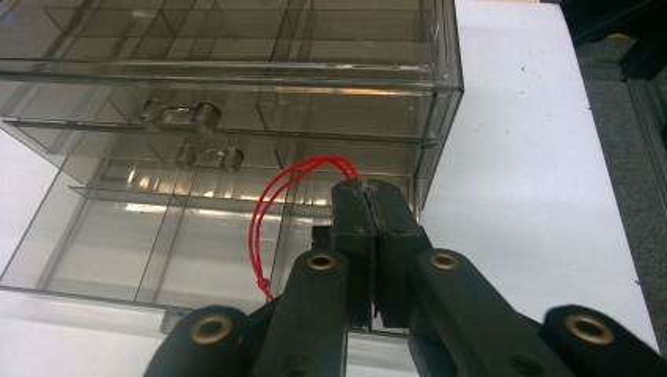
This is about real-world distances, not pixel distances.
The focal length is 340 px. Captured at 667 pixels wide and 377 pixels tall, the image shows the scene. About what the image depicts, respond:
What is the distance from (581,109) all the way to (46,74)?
31.6cm

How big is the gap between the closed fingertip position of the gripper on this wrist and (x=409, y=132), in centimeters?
5.3

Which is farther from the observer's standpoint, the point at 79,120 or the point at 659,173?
the point at 659,173

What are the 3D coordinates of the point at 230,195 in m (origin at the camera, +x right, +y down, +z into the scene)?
(-0.068, 0.005, 0.227)

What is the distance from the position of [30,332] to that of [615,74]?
140.9 cm

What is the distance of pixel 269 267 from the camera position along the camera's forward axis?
202 mm

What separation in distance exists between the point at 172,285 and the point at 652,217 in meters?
1.06

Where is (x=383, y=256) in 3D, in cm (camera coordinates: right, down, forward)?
(1.1, 1.6, 7.8)

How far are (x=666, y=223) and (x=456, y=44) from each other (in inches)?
39.82

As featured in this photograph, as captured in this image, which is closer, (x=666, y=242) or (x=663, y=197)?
(x=666, y=242)

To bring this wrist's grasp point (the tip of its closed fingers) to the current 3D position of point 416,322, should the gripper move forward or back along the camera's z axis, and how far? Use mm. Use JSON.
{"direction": "back", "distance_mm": 37}

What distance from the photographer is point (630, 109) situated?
3.209 feet

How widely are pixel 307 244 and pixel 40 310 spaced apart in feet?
0.53

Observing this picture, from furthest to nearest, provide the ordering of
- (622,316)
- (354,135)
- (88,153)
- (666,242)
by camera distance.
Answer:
1. (666,242)
2. (88,153)
3. (622,316)
4. (354,135)

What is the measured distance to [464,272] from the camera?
6.8 centimetres

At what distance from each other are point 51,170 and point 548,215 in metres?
0.34

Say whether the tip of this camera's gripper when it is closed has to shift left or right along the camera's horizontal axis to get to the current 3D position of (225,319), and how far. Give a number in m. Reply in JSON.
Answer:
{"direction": "left", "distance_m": 0.027}

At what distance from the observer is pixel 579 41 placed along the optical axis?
3.366 ft

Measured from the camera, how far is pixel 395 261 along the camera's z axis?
0.08 metres

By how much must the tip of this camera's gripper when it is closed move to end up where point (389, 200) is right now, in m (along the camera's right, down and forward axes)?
(0.006, -0.003, -0.021)

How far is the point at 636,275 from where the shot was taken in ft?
0.61

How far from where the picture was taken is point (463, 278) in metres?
0.07

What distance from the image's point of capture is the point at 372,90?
0.13m

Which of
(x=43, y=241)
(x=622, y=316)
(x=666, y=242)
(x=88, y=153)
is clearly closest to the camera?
(x=622, y=316)

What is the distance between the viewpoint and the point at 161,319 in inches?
7.57

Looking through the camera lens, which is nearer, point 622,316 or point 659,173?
point 622,316

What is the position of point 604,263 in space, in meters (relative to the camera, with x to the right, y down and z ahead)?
(0.152, 0.042, 0.189)
